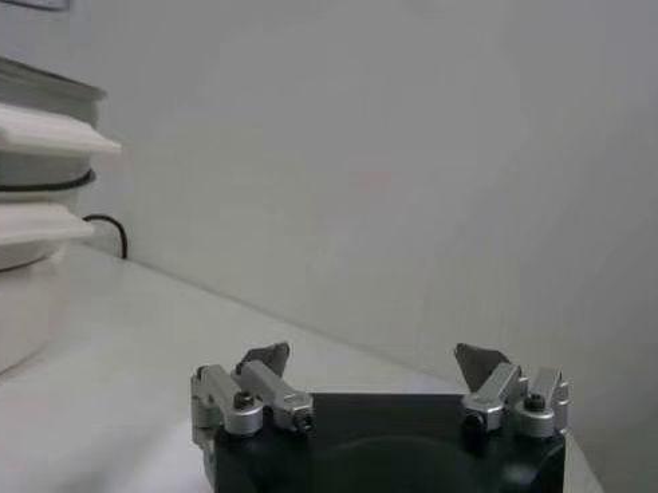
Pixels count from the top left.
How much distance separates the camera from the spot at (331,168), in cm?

Around 54.1 cm.

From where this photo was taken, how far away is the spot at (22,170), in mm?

It's roughly 288 mm from the lens.

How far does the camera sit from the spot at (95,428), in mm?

I'd estimate 310 mm.

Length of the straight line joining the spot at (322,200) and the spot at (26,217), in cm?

Straight line: 32.7 cm.

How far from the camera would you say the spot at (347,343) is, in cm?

Looks like 56.0 cm.

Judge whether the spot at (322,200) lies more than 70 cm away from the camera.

nope

